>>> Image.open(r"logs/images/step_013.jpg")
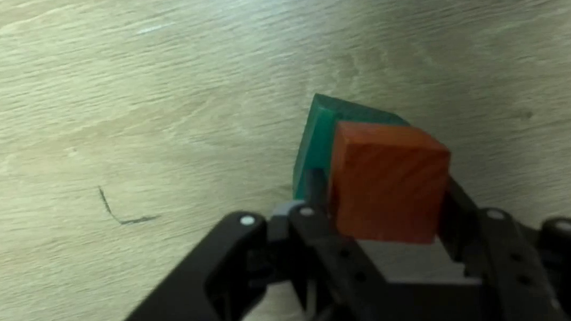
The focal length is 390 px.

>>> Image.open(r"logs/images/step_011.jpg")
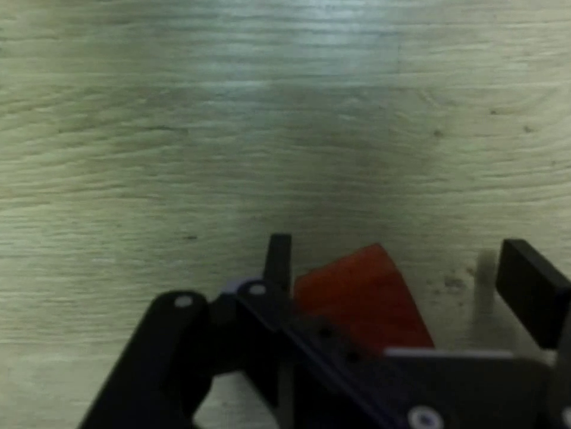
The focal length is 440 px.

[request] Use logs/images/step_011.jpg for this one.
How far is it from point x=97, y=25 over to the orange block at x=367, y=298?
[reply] 5.6 inches
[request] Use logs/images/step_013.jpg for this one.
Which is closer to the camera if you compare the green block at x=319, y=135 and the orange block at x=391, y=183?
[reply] the orange block
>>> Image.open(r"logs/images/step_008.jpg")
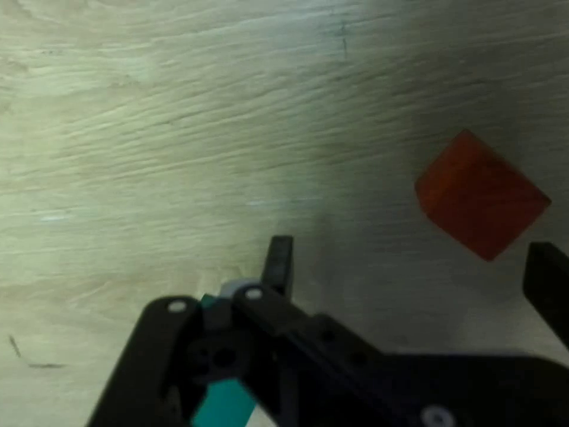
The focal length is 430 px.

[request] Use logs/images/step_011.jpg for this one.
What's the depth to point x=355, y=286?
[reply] 6.1 inches
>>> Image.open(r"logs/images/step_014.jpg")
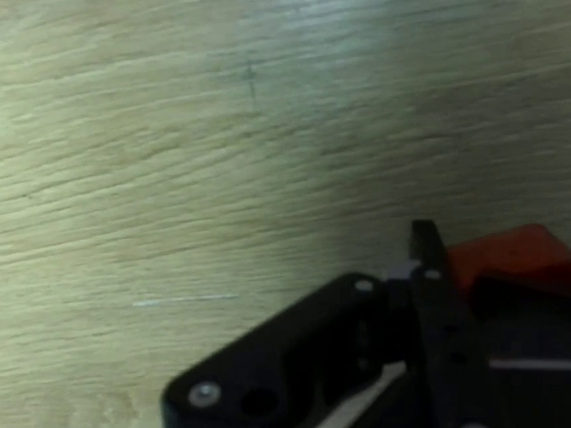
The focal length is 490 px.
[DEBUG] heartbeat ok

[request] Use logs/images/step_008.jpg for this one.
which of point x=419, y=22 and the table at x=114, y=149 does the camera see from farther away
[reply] the table at x=114, y=149
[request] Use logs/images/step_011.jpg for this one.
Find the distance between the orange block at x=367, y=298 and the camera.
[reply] 6.0 inches
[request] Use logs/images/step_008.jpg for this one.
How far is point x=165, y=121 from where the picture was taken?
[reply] 9.0 inches
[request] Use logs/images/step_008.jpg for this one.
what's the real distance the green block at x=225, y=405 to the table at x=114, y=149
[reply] 5.6 inches
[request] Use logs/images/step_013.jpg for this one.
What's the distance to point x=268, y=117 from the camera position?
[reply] 8.8 inches
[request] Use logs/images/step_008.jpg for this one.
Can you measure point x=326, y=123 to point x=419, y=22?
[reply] 2.4 inches
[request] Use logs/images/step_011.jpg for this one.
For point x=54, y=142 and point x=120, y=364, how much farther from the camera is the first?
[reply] 3.3 inches
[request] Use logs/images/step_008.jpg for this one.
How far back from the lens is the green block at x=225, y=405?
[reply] 8.3 inches
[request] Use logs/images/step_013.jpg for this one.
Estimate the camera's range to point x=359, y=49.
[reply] 8.4 inches
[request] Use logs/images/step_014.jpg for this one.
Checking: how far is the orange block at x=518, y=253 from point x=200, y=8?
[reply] 5.1 inches
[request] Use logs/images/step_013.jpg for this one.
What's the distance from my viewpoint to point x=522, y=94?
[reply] 8.5 inches
